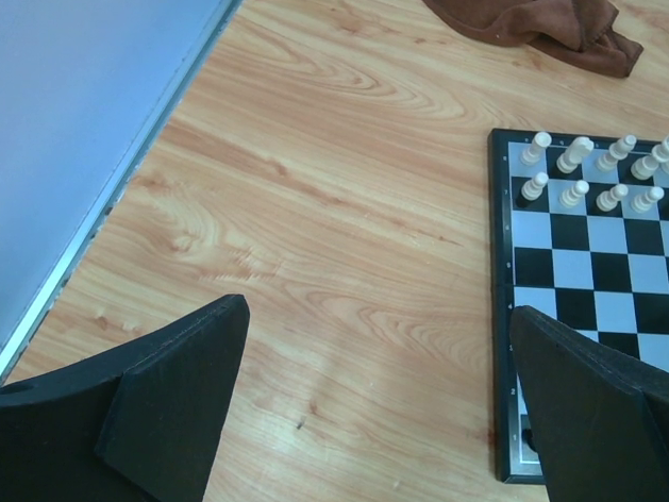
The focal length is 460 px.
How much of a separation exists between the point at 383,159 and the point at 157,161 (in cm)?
19.3

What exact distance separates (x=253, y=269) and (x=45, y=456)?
1.020 feet

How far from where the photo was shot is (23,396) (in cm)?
7.2

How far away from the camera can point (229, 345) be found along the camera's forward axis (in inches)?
5.41

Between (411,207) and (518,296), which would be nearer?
(518,296)

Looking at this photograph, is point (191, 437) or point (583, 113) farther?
point (583, 113)

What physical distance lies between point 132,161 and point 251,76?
5.18 inches

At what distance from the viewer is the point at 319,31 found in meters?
0.446

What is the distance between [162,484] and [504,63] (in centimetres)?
45.0

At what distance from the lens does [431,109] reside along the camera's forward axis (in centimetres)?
41.6

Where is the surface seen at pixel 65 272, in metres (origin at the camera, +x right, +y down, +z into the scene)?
(-0.222, 0.018, 0.401)

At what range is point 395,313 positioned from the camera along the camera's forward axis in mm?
359

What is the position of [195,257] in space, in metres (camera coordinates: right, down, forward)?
(-0.111, 0.006, 0.380)

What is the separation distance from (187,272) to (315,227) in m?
0.107

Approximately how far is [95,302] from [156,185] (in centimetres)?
10.5

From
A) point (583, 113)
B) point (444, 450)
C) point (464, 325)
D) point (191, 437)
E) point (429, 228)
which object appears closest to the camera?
point (191, 437)

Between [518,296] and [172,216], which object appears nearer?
[518,296]

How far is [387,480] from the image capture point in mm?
322

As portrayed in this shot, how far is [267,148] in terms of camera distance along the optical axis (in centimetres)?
40.9

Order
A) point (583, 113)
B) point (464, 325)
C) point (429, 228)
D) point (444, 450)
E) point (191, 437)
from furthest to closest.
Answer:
point (583, 113) → point (429, 228) → point (464, 325) → point (444, 450) → point (191, 437)

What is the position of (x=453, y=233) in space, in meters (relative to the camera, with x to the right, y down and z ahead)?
(0.100, -0.015, 0.378)

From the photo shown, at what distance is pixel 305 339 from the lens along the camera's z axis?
356 millimetres

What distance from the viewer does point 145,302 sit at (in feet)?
1.213
